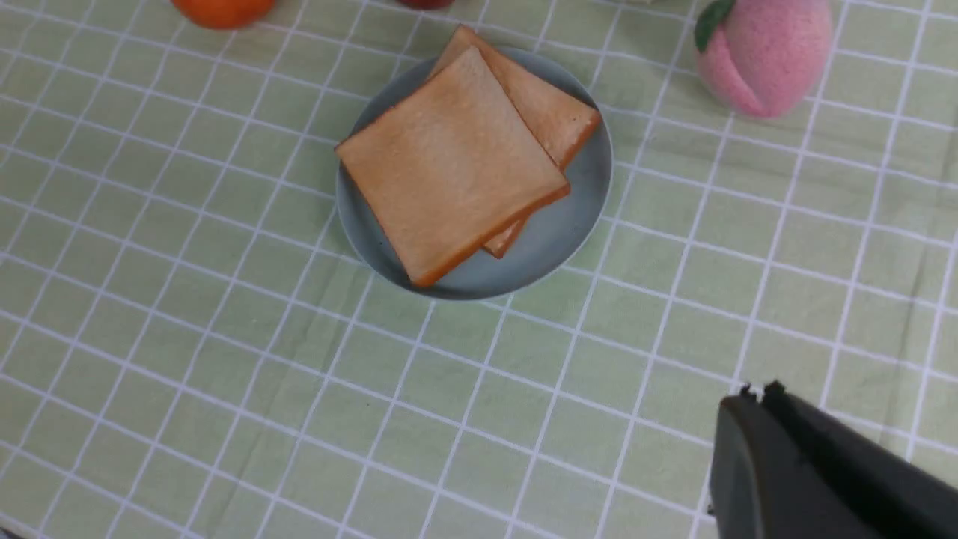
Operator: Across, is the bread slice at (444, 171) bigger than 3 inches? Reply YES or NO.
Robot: YES
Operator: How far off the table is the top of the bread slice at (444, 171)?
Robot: about 1.9 inches
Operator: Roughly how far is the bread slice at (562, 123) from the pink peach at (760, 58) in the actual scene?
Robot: about 4.6 inches
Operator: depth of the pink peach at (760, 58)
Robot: about 15.1 inches
